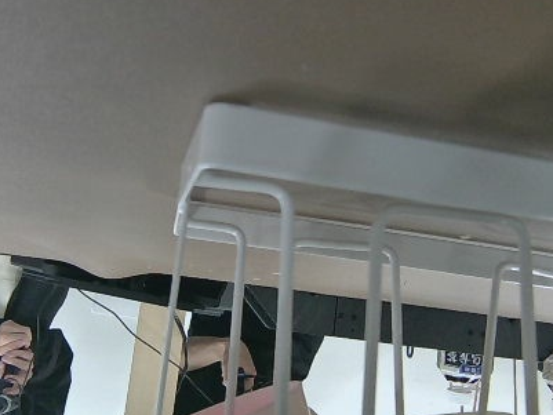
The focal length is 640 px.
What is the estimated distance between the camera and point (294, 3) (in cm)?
9.6

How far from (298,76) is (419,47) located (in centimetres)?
2.5

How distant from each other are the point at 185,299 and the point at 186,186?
60.0 centimetres

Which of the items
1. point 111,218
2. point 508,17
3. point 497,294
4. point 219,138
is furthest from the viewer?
point 111,218

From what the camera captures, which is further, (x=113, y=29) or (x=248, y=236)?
(x=248, y=236)

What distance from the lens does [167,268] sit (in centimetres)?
60.9

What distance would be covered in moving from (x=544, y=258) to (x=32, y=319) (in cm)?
141.6

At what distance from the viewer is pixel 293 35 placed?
0.348 feet

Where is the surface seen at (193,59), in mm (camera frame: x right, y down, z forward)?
(-16, -28, 121)

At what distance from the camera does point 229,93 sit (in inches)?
5.35

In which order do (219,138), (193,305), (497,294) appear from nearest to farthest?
(219,138)
(497,294)
(193,305)

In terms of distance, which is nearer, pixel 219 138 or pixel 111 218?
pixel 219 138

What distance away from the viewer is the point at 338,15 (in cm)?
9.8

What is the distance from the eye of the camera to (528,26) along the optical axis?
3.76 inches

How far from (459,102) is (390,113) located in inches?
0.61

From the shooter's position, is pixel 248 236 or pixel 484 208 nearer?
pixel 484 208

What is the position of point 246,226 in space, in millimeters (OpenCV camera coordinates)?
(-13, 8, 264)

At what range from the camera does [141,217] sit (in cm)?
32.0

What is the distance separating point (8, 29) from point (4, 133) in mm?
80

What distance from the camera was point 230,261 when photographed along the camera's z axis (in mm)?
484

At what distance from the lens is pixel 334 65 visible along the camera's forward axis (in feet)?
0.380

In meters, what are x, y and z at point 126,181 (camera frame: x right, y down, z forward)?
(-0.056, -0.010, 0.236)

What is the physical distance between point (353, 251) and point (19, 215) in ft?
0.669
